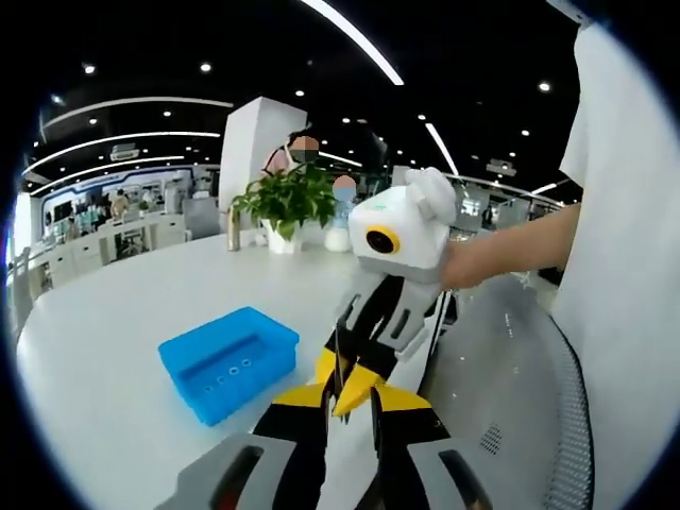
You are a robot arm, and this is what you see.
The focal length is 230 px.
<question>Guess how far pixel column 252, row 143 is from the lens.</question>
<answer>2.35 meters</answer>
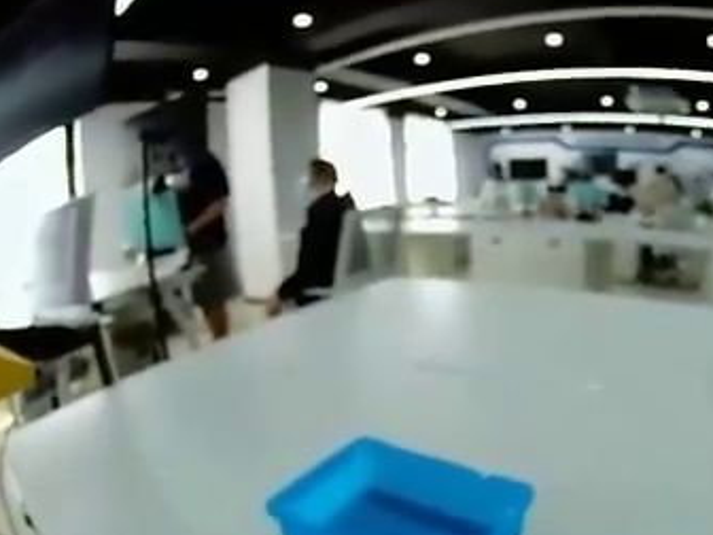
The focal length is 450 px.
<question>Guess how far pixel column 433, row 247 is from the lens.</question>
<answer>3.39 meters</answer>
